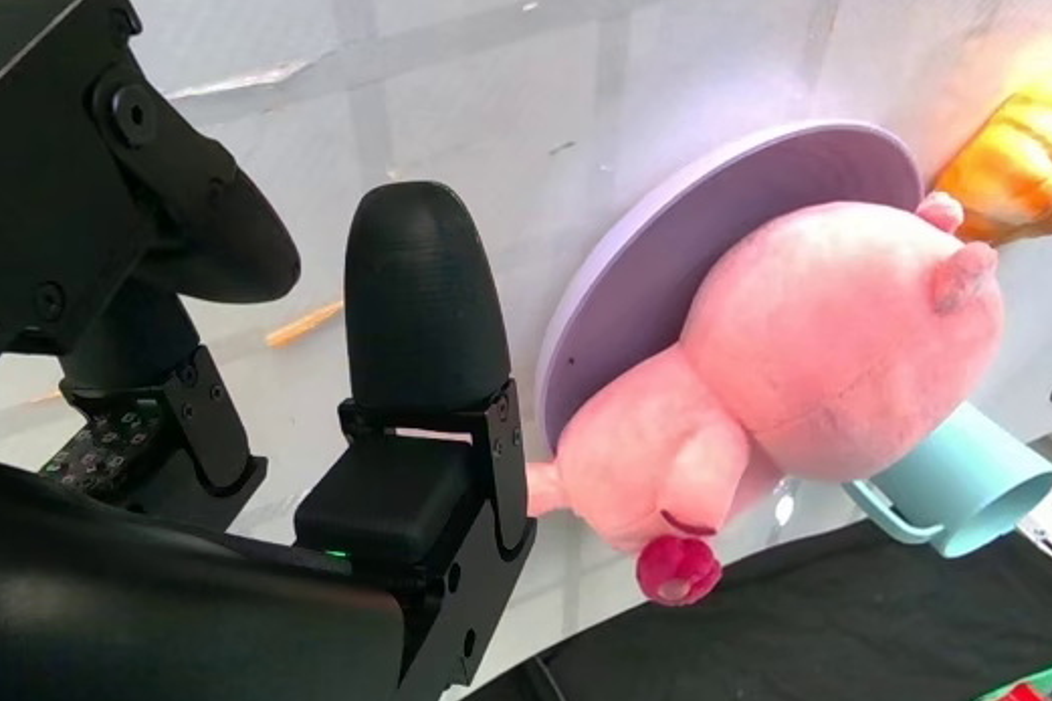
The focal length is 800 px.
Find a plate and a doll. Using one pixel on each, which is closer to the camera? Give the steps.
Plate: pixel (661, 263), depth ≈ 33.0 cm
Doll: pixel (802, 384), depth ≈ 28.4 cm
Compare the depths: 28.4 < 33.0
Closer to the camera: doll
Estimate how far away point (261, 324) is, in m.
0.281
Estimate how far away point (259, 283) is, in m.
0.123
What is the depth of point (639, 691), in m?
0.828
